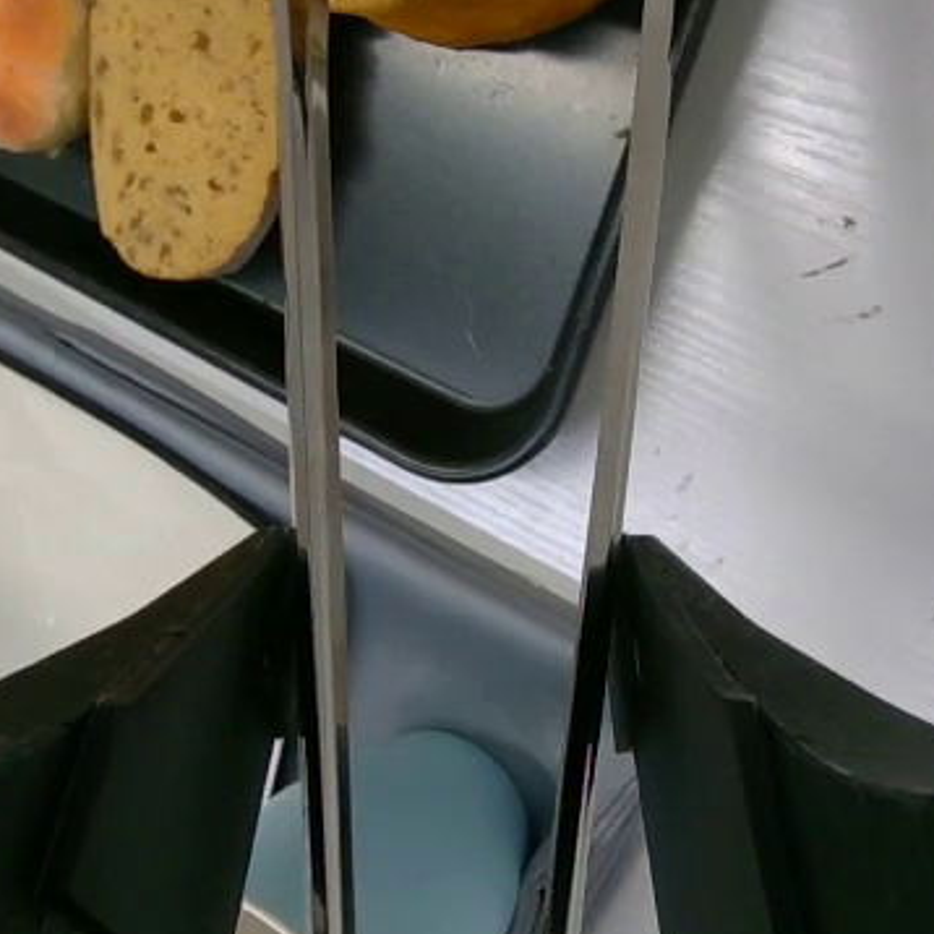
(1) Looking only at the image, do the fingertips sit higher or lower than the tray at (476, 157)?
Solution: lower
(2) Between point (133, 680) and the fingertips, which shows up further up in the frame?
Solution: the fingertips
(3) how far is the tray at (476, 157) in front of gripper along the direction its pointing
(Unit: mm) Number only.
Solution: 154
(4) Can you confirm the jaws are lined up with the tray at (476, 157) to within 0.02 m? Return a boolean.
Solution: false
